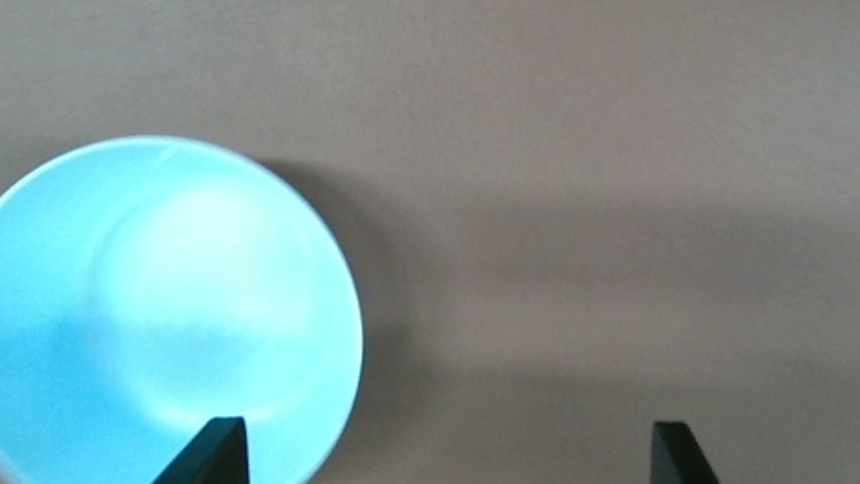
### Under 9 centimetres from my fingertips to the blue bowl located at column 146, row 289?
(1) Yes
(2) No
2

